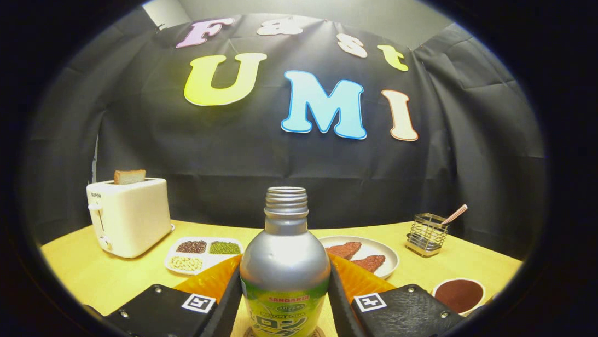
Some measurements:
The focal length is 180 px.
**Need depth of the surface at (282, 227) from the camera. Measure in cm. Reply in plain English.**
10.0cm, roughly.

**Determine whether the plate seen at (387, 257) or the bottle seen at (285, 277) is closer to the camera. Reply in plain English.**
The bottle is the nearer one.

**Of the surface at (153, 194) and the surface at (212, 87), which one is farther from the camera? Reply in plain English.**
The surface at (212, 87) is the more distant one.

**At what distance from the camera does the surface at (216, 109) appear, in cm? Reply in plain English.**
Somewhere near 53.2cm.

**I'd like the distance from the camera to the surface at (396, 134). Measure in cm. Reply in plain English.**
Close to 69.4cm.

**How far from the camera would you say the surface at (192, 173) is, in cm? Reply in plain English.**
Roughly 51.0cm.

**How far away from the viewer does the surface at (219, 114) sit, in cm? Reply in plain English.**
Looks like 53.4cm.

